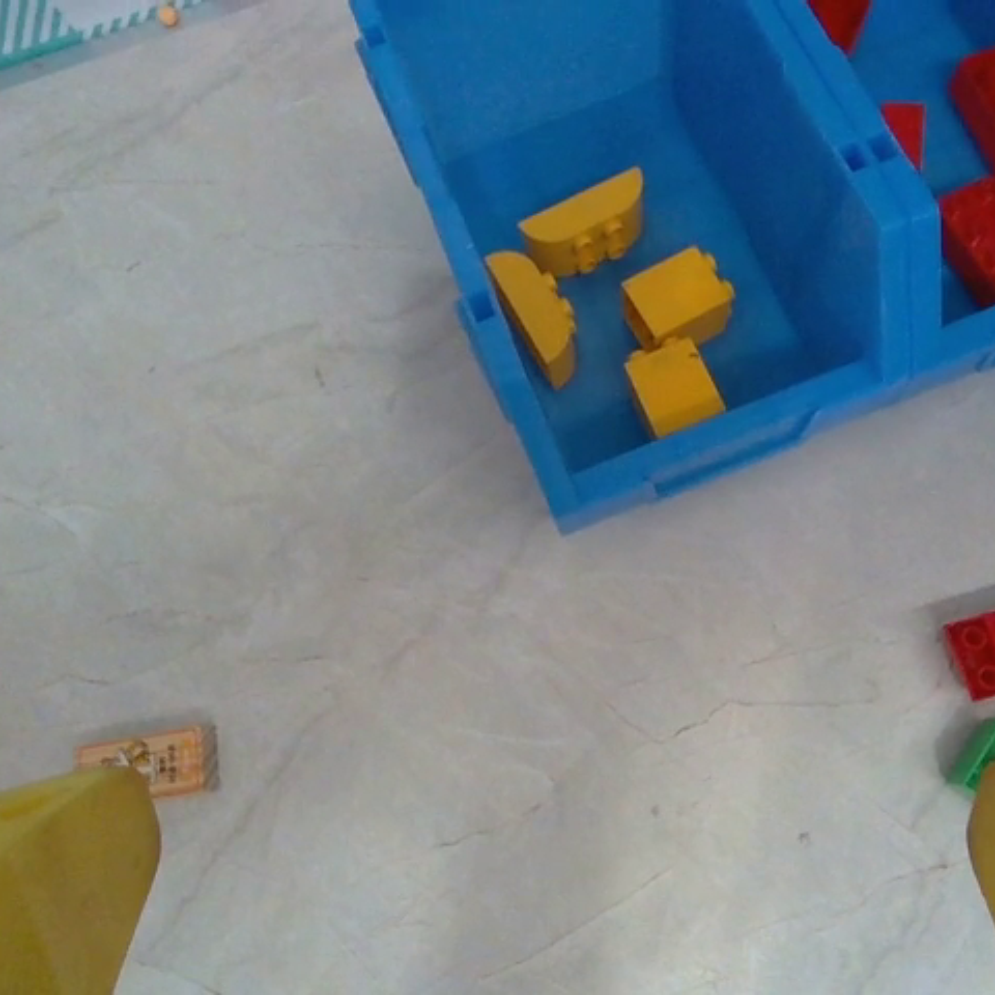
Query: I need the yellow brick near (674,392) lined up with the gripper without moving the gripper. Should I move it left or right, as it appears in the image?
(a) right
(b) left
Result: b
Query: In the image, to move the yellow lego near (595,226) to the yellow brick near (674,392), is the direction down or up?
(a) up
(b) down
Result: b
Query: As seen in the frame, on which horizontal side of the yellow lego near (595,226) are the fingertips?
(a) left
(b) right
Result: a
